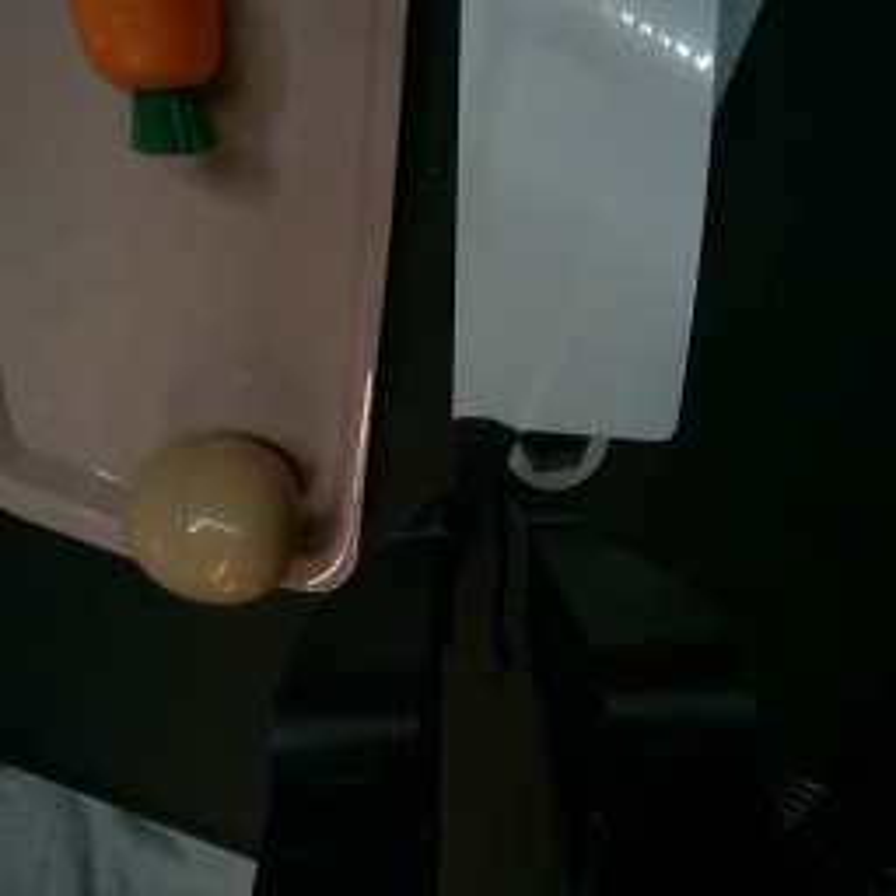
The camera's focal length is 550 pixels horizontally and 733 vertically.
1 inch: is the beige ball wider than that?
yes

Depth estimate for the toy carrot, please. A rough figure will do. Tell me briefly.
Looks like 5 inches.

